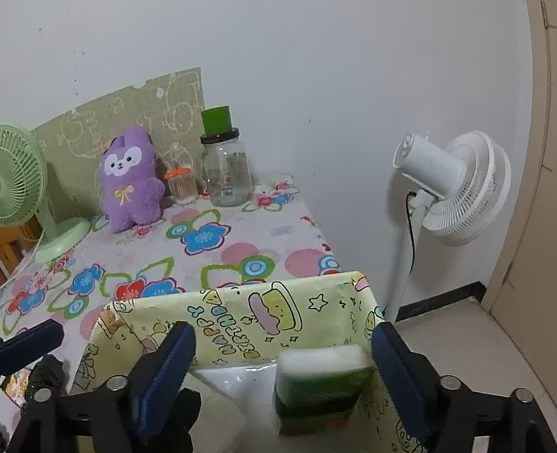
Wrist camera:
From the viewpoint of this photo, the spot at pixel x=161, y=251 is 43.0 cm away.
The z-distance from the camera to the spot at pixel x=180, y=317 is 18.7 cm.
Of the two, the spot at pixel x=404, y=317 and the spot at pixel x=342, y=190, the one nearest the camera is the spot at pixel x=342, y=190.
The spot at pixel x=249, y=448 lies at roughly 15.9 cm from the camera.
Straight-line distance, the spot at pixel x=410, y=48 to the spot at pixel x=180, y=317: 75.6 cm.
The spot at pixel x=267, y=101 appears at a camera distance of 58.8 cm.
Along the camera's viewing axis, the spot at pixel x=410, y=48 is 55.1 cm out.
